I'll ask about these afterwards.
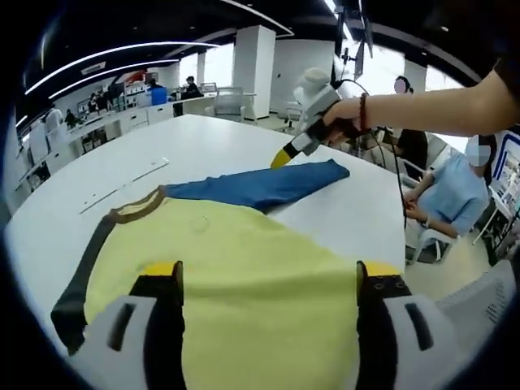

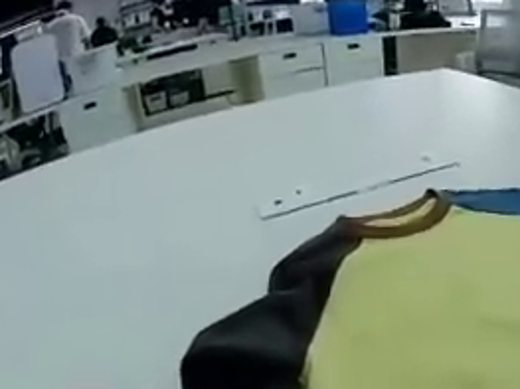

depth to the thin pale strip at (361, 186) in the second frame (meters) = 0.56
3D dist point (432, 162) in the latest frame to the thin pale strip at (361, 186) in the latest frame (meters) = 0.12
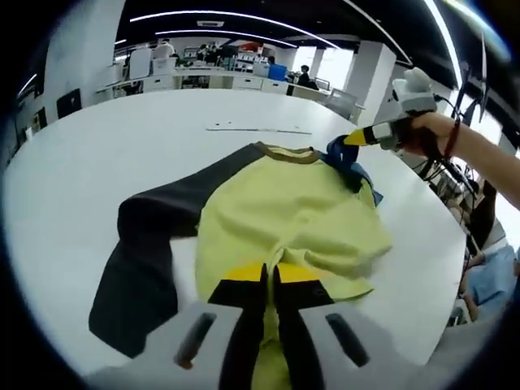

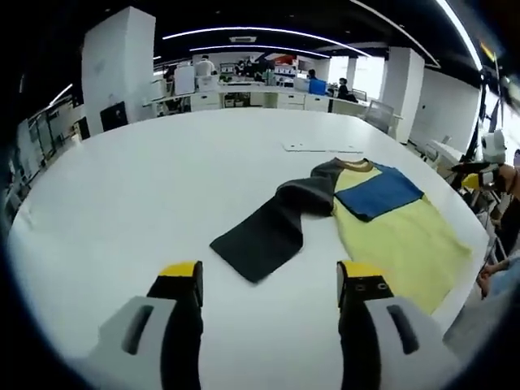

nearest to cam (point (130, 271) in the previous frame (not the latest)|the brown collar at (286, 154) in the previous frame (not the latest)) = point (130, 271) in the previous frame (not the latest)
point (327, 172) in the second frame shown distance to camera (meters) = 0.61
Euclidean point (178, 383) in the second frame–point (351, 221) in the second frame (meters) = 0.25
